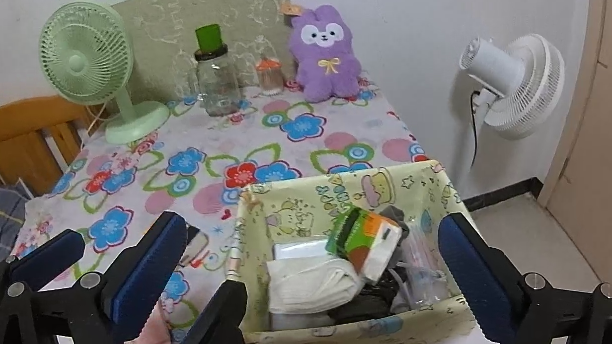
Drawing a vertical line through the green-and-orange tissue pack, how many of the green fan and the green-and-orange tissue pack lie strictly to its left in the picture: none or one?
one
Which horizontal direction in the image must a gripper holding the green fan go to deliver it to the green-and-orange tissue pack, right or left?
right
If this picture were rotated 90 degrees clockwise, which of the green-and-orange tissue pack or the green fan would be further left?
the green-and-orange tissue pack
